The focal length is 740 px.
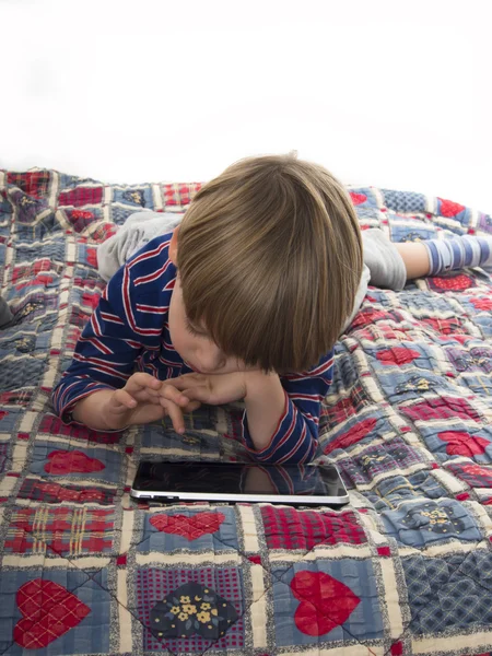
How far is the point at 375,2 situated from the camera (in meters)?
2.45

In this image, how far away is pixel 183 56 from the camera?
7.75 ft

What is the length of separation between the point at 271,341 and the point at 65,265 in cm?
73

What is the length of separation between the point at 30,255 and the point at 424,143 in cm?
153

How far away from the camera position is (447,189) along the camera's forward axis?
245 centimetres

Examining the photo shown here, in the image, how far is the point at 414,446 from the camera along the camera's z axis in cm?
101

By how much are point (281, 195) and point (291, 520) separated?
1.16 feet

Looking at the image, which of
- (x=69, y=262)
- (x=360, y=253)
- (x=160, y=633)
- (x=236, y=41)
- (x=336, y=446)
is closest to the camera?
(x=160, y=633)

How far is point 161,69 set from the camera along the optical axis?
2340mm

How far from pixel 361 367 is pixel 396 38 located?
65.6 inches

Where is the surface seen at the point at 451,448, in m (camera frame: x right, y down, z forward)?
(0.27, 0.16, 0.99)

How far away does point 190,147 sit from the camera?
233 cm

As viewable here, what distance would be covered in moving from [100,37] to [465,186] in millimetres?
1275

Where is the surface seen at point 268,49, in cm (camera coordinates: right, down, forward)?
(7, -91, 242)

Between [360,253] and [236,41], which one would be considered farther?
[236,41]

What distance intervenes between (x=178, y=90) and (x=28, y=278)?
1.20 metres

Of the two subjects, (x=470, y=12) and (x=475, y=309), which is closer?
(x=475, y=309)

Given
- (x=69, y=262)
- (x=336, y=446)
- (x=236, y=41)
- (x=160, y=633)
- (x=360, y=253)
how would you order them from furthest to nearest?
(x=236, y=41) > (x=69, y=262) > (x=336, y=446) > (x=360, y=253) > (x=160, y=633)

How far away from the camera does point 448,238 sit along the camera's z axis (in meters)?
1.64

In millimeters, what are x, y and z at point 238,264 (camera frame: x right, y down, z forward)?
(-7, -67, 771)

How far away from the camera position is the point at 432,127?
2502 millimetres

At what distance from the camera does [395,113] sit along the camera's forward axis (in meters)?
2.49

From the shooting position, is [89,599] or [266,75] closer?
[89,599]
